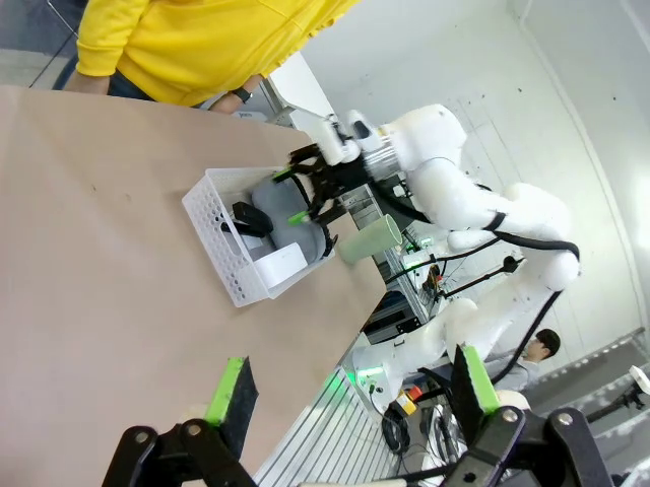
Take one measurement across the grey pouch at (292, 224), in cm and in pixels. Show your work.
Real span ≈ 18.3 cm
Opposite edges: (267, 179), (314, 262)
Span in pixels = sqrt((314 - 267)^2 + (262 - 179)^2) = 95 px
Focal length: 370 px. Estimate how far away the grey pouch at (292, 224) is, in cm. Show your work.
Depth = focal length * real span / span in pixels = 370 * 18.3 / 95 = 71.3 cm
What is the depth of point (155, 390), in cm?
37.1
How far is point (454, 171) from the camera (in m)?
0.583
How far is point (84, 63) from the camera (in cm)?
46.9
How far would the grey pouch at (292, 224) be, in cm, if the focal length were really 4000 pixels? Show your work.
Depth = focal length * real span / span in pixels = 4000 * 18.3 / 95 = 770.5 cm
